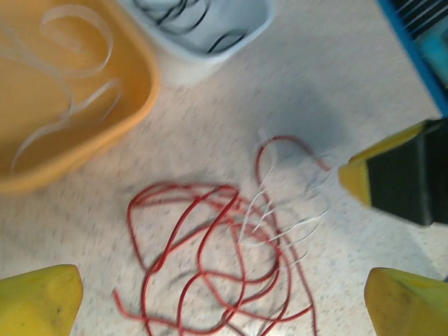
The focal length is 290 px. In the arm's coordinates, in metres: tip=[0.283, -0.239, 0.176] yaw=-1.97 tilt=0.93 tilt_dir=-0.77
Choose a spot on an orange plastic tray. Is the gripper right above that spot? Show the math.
Orange plastic tray: pixel (23, 100)
Where the gripper would land: (134, 286)
Gap right in the image ~ -0.108 m
Gap up in the image ~ 0.142 m
Image right, in the arm's axes = (cos(yaw), sin(yaw)) = (cos(-1.97), sin(-1.97)) = (-0.389, -0.921)
Image up, in the arm's axes = (-sin(yaw), cos(yaw)) = (0.921, -0.389)
Move = gap right * image right + gap up * image up = -0.108 * (-0.389, -0.921) + 0.142 * (0.921, -0.389) = (0.173, 0.044) m
Goal = tip + move = (0.283, -0.239) + (0.173, 0.044) = (0.456, -0.195) m
Length of the move = sqrt(0.173**2 + 0.044**2) = 0.179 m
Lined up (within 0.02 m)? 0.179 >= 0.02, so no
